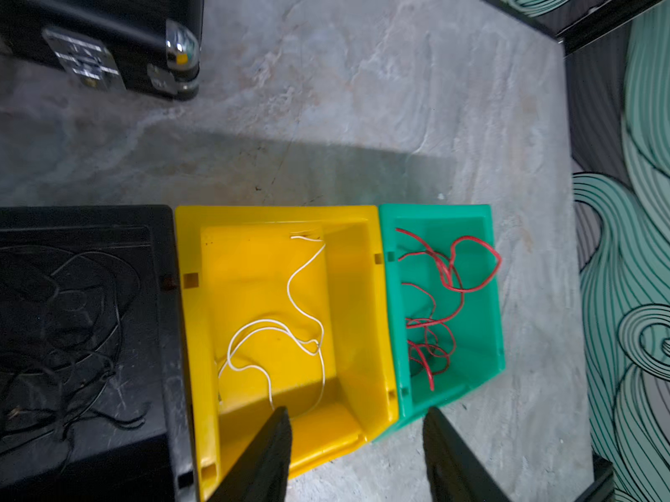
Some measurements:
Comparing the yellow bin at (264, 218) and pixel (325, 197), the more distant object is pixel (325, 197).
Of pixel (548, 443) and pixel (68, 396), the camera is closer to pixel (68, 396).
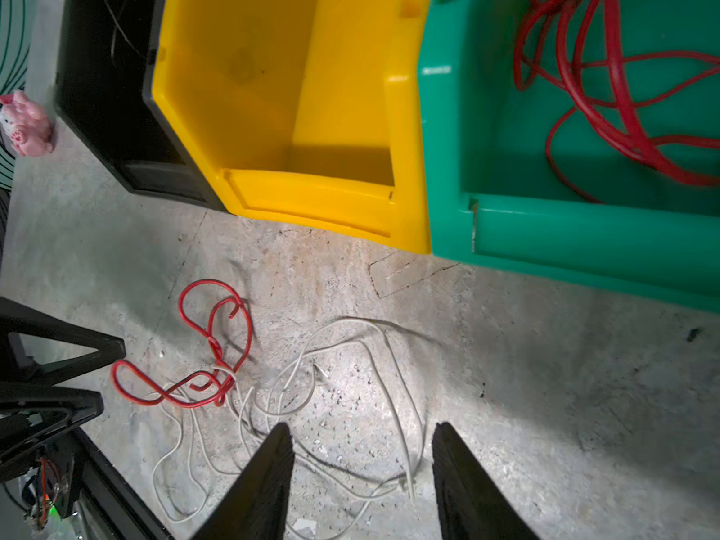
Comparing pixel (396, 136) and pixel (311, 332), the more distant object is pixel (311, 332).
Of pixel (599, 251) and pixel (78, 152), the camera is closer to pixel (599, 251).
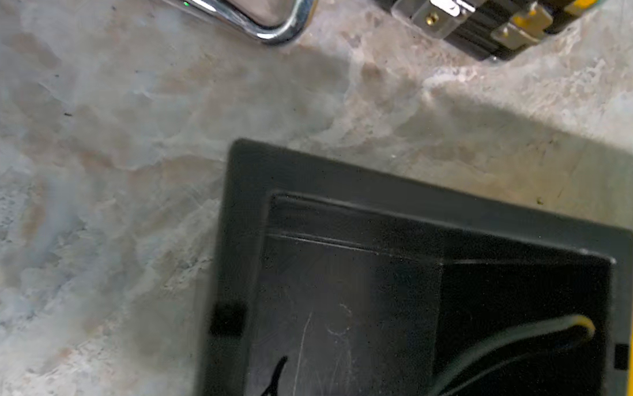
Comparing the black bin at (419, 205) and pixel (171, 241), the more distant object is pixel (171, 241).
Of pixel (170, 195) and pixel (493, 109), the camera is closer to pixel (170, 195).
